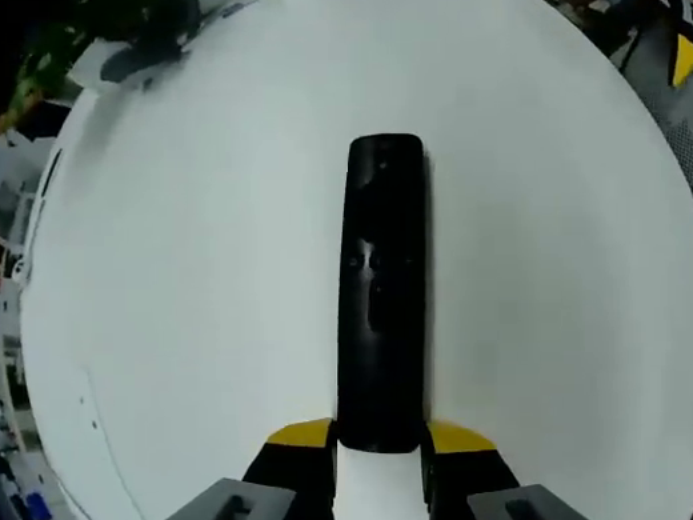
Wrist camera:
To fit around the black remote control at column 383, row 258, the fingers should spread 3.5 cm.
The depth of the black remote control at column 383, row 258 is 11.2 cm.
